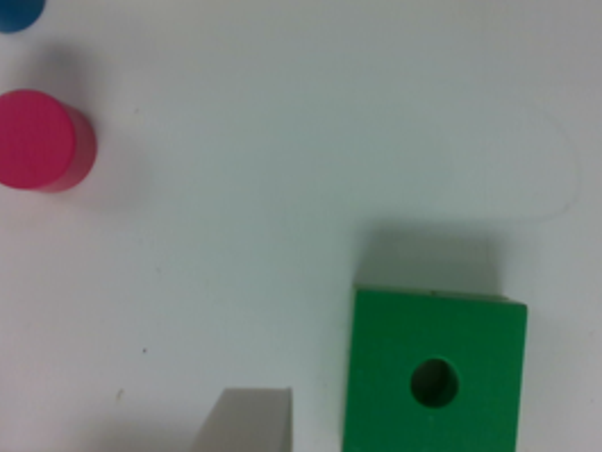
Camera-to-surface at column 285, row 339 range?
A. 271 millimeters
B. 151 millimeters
A
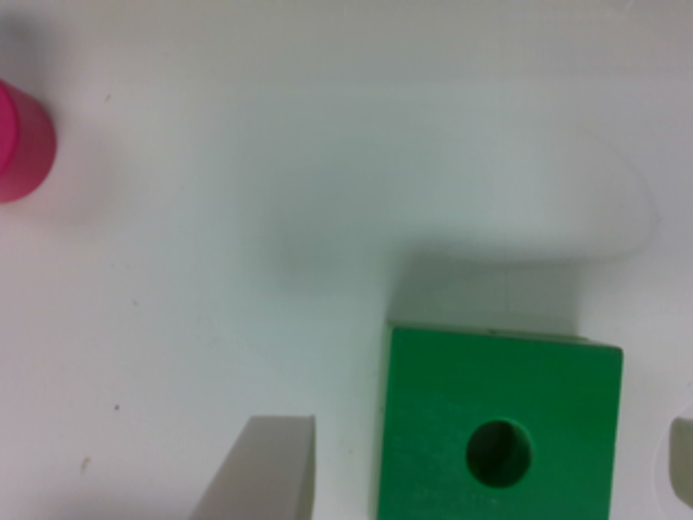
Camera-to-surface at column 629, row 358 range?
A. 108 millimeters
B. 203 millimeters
B
